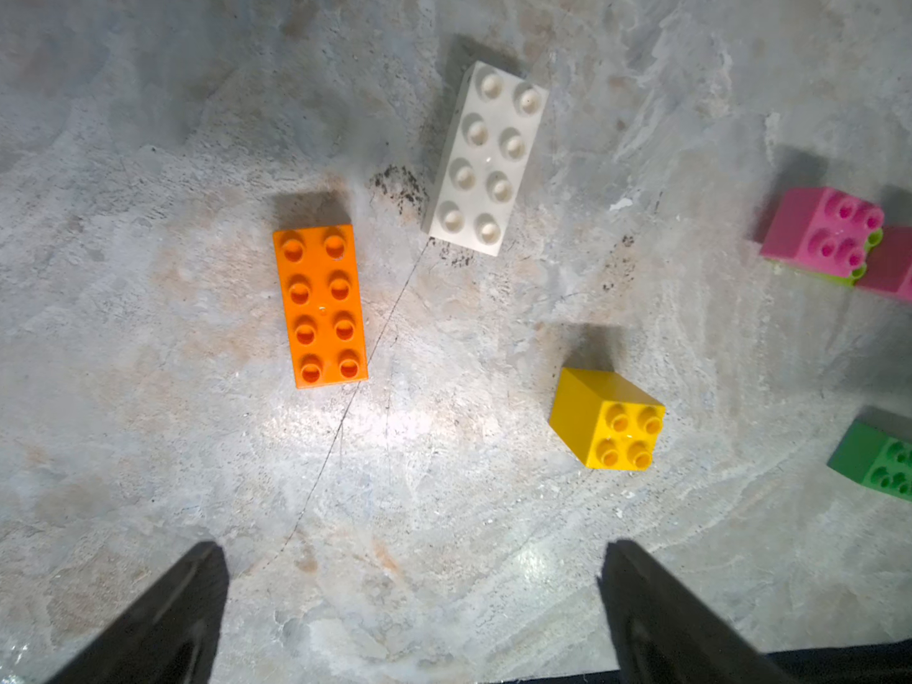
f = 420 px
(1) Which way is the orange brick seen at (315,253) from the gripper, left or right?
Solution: left
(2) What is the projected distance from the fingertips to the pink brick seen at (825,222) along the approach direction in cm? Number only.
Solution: 12.7
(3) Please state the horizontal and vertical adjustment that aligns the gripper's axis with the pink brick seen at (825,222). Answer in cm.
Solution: right: 18.7, then up: 4.0
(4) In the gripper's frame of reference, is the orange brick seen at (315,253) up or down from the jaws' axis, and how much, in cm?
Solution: up: 3.4
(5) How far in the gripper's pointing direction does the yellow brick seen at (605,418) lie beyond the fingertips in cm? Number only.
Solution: 8.7
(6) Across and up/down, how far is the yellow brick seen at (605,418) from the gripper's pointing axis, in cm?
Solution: right: 8.5, then down: 3.3
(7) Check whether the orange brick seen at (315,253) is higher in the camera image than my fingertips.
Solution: yes
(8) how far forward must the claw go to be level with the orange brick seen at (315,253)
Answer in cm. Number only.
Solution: 10.0
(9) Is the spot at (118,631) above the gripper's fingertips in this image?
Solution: no
